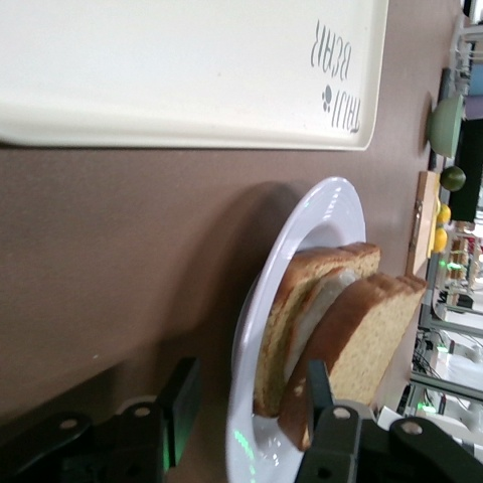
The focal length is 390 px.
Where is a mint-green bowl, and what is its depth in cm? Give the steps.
Location: (445, 120)
Edge pixels: (439, 154), (448, 98)
Span in the image = √((448 - 439)² + (154 - 98)²) = 57 px
Physical span ≈ 11.5 cm
Distance from the camera = focal length × physical span / span in the image = 390 × 11.5 / 57 = 78.7 cm
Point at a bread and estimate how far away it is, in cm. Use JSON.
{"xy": [310, 264], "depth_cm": 23.6}
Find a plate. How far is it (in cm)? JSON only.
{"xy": [326, 218], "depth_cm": 25.3}
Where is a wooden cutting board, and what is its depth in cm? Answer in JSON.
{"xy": [425, 221], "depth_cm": 93.1}
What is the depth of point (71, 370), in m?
0.131
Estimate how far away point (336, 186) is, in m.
0.243
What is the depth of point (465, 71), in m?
1.052
